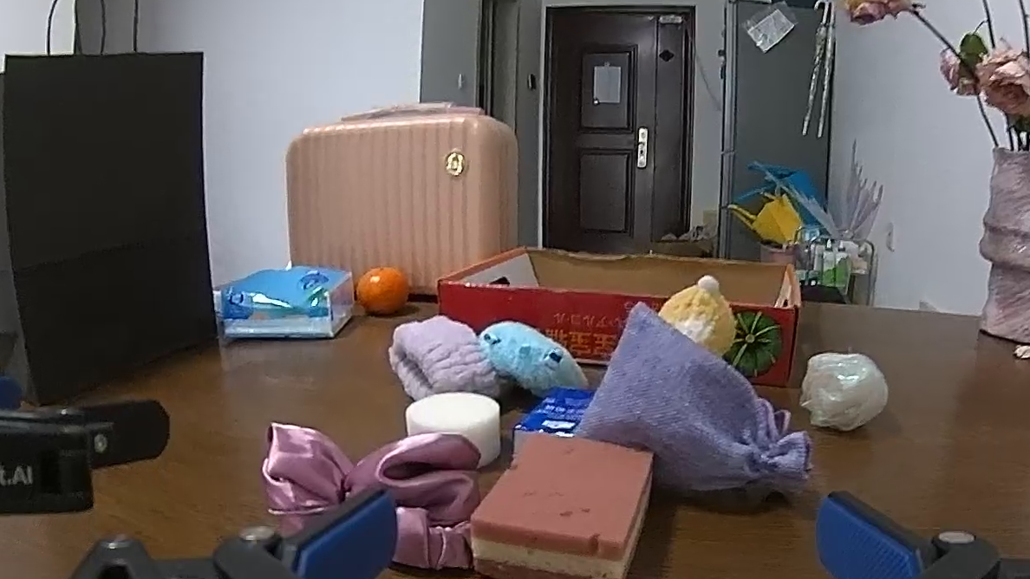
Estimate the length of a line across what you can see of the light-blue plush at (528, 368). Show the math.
Actual span ≈ 4.2 cm
Edge pixels: (519, 386), (545, 336)
Span in pixels = √((545 − 519)² + (386 − 336)²) = 56 px
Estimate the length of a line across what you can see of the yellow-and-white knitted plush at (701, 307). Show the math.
Actual span ≈ 5.0 cm
Edge pixels: (678, 291), (735, 331)
Span in pixels = √((735 − 678)² + (331 − 291)²) = 70 px
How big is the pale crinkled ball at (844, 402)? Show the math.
Actual span ≈ 5.7 cm
Edge pixels: (843, 432), (846, 353)
Span in pixels = √((846 − 843)² + (432 − 353)²) = 79 px
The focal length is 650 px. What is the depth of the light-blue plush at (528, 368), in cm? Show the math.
Distance = focal length × actual span / span in pixels = 650 × 4.2 / 56 = 48.8 cm
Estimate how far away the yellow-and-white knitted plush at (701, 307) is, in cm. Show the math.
Distance = focal length × actual span / span in pixels = 650 × 5.0 / 70 = 46.4 cm
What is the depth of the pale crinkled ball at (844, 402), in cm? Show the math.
Distance = focal length × actual span / span in pixels = 650 × 5.7 / 79 = 46.9 cm
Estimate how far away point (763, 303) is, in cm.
74.2
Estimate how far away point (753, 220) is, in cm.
297.7
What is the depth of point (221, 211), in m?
3.135
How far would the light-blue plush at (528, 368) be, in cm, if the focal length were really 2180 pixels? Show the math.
Distance = focal length × actual span / span in pixels = 2180 × 4.2 / 56 = 163.5 cm
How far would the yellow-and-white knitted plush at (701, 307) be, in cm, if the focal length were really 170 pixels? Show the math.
Distance = focal length × actual span / span in pixels = 170 × 5.0 / 70 = 12.1 cm
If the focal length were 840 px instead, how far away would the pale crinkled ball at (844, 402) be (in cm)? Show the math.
Distance = focal length × actual span / span in pixels = 840 × 5.7 / 79 = 60.6 cm
